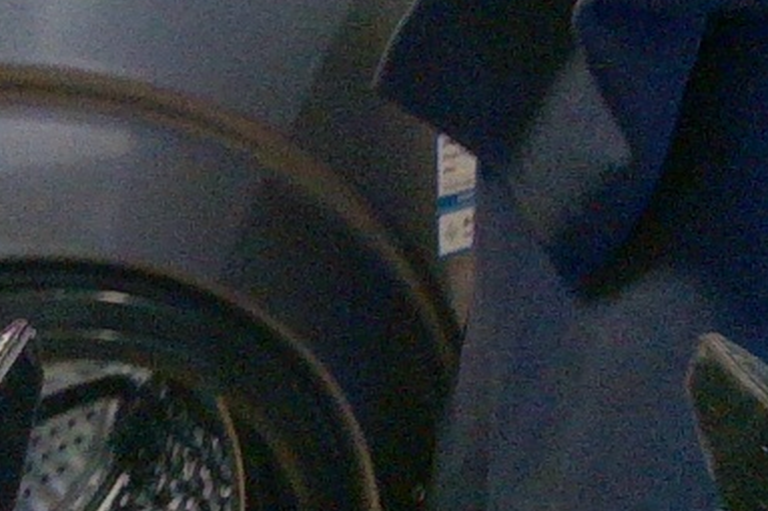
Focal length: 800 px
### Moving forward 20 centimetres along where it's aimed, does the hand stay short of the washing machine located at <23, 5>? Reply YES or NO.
NO

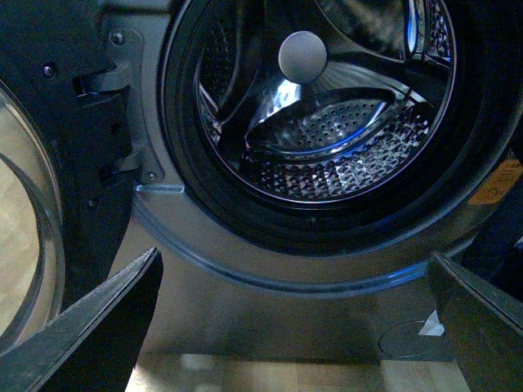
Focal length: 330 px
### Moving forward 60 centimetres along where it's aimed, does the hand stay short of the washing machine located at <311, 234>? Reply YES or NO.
NO

